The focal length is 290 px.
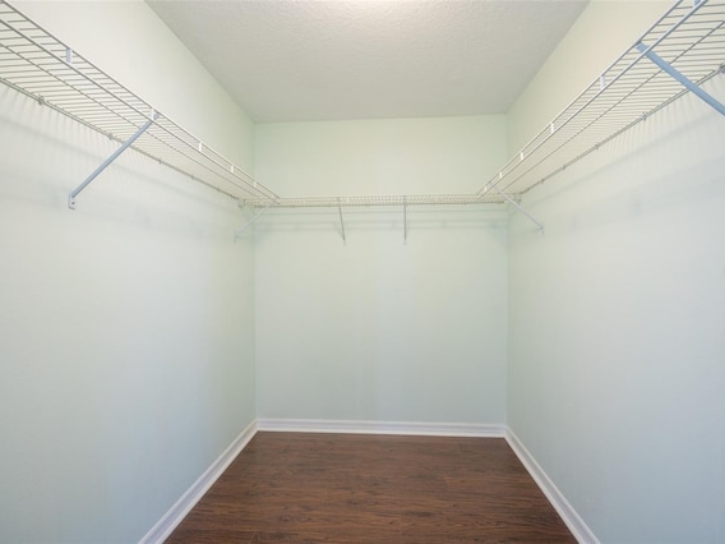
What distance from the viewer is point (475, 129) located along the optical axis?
237 centimetres

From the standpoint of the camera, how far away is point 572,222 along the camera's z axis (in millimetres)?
1525

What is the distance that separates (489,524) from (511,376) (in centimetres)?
103

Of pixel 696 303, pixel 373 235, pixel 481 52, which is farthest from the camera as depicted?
pixel 373 235

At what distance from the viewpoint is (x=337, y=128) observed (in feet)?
8.03

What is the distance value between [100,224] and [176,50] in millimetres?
1100

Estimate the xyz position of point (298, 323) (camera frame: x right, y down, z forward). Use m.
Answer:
(-0.56, 0.45, 2.50)

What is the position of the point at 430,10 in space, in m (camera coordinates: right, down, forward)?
(0.33, -1.27, 1.41)

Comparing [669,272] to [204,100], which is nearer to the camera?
[669,272]

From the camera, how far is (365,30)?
1516 mm

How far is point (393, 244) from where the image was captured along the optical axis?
2.43 metres

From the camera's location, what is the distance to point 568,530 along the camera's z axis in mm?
1532

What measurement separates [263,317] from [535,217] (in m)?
2.22

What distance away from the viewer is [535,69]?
1831mm

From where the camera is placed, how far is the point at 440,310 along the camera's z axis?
2.41 metres

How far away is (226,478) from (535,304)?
2.36 meters

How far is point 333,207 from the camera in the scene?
8.01 feet

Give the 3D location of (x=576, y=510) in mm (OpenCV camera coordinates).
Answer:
(1113, 1239, 1514)

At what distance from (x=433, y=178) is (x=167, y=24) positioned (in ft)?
6.23

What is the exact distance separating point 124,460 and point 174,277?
0.84 m

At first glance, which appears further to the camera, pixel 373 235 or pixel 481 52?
pixel 373 235

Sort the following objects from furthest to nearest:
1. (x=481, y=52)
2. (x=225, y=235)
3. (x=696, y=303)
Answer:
(x=225, y=235), (x=481, y=52), (x=696, y=303)

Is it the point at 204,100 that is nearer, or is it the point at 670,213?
the point at 670,213
